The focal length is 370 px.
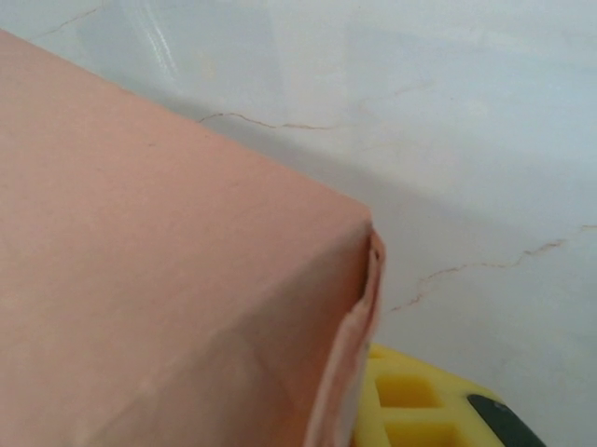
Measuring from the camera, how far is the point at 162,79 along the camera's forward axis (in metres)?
0.256

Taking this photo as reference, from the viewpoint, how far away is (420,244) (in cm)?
16.1

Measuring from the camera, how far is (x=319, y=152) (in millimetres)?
198

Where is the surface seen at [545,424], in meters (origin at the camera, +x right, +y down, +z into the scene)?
(0.082, 0.067, 0.120)

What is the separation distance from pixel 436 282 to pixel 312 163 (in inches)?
3.42

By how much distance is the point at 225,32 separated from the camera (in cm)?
27.8

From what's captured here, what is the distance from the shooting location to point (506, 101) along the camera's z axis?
0.200 m

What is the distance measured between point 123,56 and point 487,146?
26.4 centimetres

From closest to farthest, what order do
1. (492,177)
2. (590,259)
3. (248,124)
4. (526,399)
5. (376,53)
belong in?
(526,399)
(590,259)
(492,177)
(248,124)
(376,53)

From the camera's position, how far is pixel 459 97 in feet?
0.678

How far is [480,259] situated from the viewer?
0.504ft

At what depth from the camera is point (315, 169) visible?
0.631ft

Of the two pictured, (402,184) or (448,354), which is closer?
(448,354)

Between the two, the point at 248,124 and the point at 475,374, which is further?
the point at 248,124

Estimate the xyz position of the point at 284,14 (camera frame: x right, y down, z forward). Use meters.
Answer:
(-0.010, -0.161, 0.280)

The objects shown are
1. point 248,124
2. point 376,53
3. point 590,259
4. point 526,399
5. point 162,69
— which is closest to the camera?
point 526,399

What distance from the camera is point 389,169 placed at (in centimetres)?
18.6

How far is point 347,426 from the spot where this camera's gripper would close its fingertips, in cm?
3.9

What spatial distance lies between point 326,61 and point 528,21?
0.133 metres

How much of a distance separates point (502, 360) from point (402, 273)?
4.8cm

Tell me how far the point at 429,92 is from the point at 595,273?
4.91 inches

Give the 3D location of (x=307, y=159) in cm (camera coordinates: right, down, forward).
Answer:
(0.6, -3.4, 19.7)

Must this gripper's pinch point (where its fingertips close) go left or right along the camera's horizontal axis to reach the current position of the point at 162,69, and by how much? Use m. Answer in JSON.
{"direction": "left", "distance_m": 0.098}

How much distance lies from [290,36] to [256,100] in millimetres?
69

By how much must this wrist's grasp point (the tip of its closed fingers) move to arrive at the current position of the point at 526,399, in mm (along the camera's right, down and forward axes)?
(77, 27, 30)

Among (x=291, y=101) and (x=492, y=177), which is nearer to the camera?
(x=492, y=177)

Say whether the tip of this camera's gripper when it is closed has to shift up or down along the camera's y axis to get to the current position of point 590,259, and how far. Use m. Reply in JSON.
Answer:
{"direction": "up", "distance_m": 0.019}
